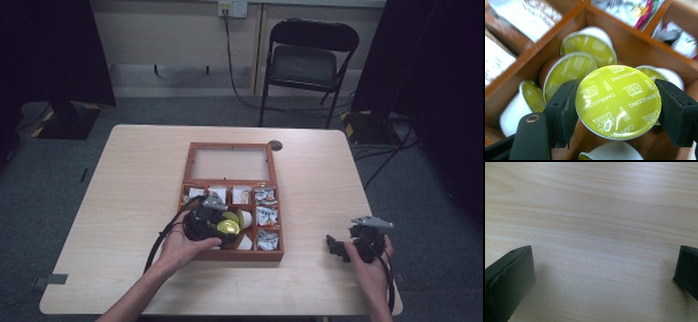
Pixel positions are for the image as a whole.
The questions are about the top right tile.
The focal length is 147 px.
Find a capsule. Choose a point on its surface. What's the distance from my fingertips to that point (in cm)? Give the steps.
Where the fingertips would meet: at (614, 90), depth ~ 11.4 cm
Capsule: at (657, 75), depth ~ 11.5 cm
Forward = object depth - fingertip depth = 11.5 - 11.4 = 0.1 cm
Right of the fingertips ~ 3.4 cm
Down from the fingertips ~ -1.2 cm
Total distance = sqrt(forward**2 + right**2 + down**2) = sqrt(0.1**2 + 3.4**2 + (-1.2)**2) = 3.6 cm
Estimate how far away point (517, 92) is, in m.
0.110
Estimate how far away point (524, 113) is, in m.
0.092
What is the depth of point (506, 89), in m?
0.100
